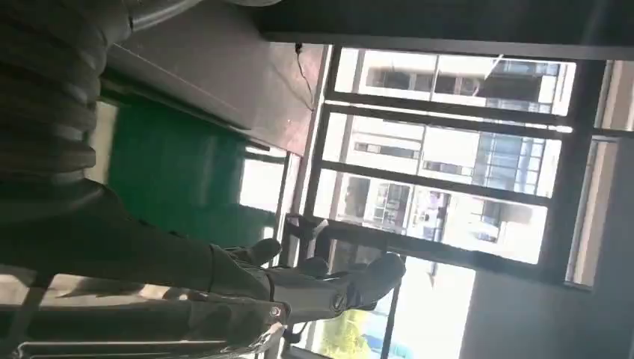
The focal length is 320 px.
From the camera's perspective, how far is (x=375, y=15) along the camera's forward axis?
466 millimetres

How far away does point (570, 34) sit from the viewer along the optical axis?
399 millimetres

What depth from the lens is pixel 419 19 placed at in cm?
44.9

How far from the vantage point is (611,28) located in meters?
0.388

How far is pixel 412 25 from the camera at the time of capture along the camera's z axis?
0.452 metres
